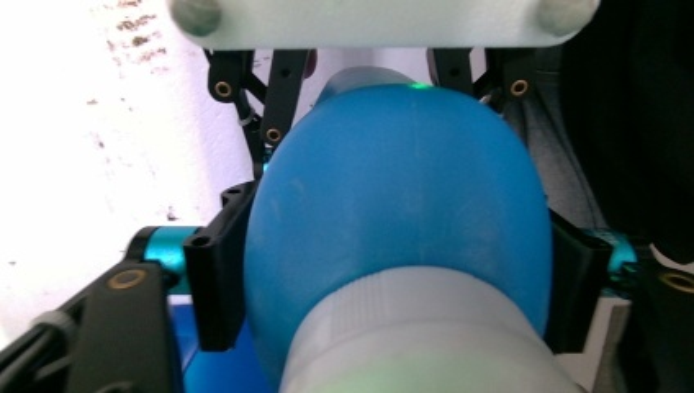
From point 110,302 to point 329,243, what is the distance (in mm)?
41

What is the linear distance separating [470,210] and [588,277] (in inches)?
1.51

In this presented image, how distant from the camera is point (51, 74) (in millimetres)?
255

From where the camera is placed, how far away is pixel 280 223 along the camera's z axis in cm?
6.8

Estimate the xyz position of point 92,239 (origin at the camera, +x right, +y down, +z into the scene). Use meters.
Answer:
(-0.219, 0.037, 0.303)

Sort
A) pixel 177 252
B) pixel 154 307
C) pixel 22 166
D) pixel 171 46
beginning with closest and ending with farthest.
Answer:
pixel 154 307
pixel 177 252
pixel 171 46
pixel 22 166

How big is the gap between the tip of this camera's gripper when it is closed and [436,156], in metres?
0.050

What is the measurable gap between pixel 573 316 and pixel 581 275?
10mm

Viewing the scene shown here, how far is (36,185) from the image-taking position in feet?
0.937

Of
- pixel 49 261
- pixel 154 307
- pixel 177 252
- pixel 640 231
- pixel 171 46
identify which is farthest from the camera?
pixel 640 231

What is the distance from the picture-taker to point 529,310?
6.9 cm

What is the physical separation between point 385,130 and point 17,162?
0.341 metres

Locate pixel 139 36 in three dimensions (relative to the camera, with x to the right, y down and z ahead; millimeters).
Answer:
(-145, -112, 246)

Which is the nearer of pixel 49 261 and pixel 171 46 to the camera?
pixel 171 46

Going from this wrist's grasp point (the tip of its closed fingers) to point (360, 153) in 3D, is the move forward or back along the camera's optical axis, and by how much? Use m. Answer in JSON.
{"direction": "back", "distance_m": 0.047}

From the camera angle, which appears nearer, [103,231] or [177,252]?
[177,252]

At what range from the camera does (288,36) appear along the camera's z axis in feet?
0.225

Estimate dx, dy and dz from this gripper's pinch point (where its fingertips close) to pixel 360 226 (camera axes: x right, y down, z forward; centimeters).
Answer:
(-0.7, -0.2, -5.0)

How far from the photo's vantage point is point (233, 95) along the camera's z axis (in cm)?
14.4

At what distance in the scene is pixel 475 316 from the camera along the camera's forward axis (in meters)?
0.051

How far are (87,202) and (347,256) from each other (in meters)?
0.312

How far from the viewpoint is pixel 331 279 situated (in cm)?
6.3

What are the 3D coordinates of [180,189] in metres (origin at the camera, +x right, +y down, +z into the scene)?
(-0.134, -0.006, 0.286)

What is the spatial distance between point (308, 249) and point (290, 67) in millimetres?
79

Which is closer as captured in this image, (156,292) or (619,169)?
(156,292)

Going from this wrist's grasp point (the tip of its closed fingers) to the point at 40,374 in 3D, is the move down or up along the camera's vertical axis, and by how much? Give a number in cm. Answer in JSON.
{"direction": "down", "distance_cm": 2.1}

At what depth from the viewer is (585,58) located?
12.16 inches
